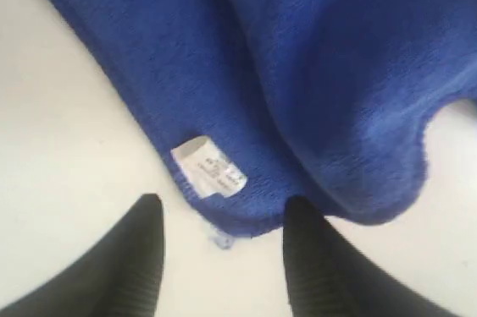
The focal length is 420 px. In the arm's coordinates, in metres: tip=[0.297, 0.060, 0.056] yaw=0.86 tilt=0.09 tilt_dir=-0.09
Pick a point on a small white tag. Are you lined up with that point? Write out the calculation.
Small white tag: pixel (208, 171)
Where the gripper would land: (214, 151)
Offset right in the picture ≈ -0.002 m
Offset up in the picture ≈ -0.008 m
Picture right, in the arm's axes = (cos(yaw), sin(yaw)) = (cos(0.86), sin(0.86)) = (0.652, 0.758)
Picture up, in the arm's axes = (-sin(yaw), cos(yaw)) = (-0.758, 0.652)
Move = offset right × picture right + offset up × picture up = -0.002 × (0.652, 0.758) + (-0.008) × (-0.758, 0.652) = (0.005, -0.007) m
New position = tip + move = (0.297, 0.060) + (0.005, -0.007) = (0.302, 0.053) m
Length of the move = √(0.005² + (-0.007)²) = 0.009 m
Lined up (within 0.02 m)? 0.009 < 0.02, so yes
